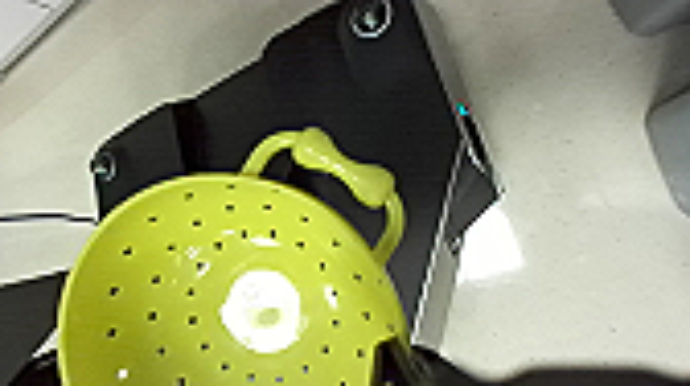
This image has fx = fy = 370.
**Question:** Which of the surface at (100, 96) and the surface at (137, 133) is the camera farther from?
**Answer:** The surface at (100, 96)

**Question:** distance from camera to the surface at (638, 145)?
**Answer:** Roughly 0.603 meters

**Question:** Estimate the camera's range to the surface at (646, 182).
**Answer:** Roughly 0.601 meters

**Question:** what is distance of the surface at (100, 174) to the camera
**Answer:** Roughly 0.671 meters

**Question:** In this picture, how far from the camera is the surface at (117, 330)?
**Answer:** Roughly 0.139 meters

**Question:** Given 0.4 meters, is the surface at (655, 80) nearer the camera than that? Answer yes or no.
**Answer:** No

